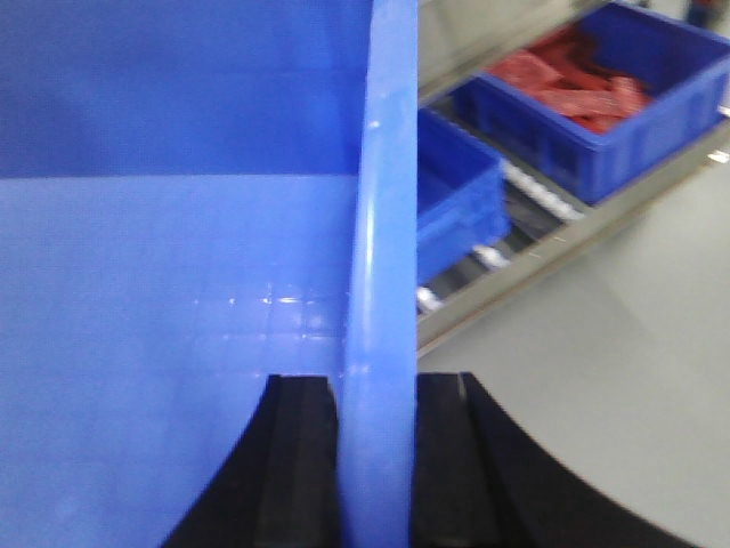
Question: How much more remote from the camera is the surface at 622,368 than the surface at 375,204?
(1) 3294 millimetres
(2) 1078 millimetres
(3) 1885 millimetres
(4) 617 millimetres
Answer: 2

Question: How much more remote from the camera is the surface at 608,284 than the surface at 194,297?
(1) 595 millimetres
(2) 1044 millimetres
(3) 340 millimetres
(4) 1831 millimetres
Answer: 2

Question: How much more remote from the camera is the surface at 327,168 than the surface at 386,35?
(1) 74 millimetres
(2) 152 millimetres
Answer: 2

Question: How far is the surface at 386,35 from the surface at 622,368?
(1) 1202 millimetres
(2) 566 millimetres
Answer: 1

